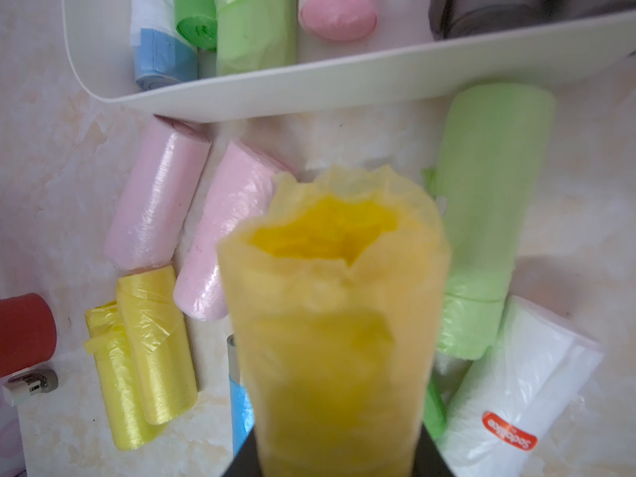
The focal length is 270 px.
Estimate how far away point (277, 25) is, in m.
0.167
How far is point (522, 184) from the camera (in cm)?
13.5
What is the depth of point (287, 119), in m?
0.218
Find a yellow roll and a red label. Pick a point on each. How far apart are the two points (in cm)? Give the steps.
Yellow roll: pixel (153, 317), depth ≈ 23.6 cm
Red label: pixel (503, 429), depth ≈ 14.7 cm
Difference in the image plane ≈ 25.4 cm
Depth difference = 23.6 − 14.7 = 8.9 cm
Distance = √(difference in the image plane² + depth difference²) = √(25.4² + 8.9²) = 26.9 cm
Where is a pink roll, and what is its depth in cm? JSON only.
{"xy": [156, 199], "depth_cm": 21.9}
